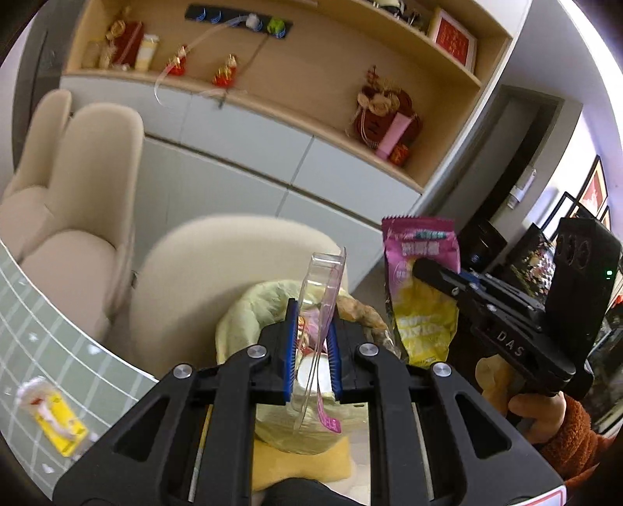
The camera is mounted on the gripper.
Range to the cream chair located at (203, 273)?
289mm
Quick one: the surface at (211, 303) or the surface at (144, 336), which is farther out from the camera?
the surface at (211, 303)
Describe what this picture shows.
A black gripper holds a piece of clear plastic packaging above a lined trash bin, while another gripper on the right holds a purple and yellow packet, with cream chairs and a shelf behind.
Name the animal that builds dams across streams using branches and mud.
The beaver builds dams across streams.
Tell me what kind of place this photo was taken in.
It is an indoor room with cream chairs, a table and built-in shelves over white cabinets.
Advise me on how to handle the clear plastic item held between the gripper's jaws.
Grip it gently to avoid crushing it.
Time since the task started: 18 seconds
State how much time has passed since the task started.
18 seconds have passed since the task started.
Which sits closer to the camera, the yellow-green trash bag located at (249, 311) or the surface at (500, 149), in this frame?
the yellow-green trash bag located at (249, 311)
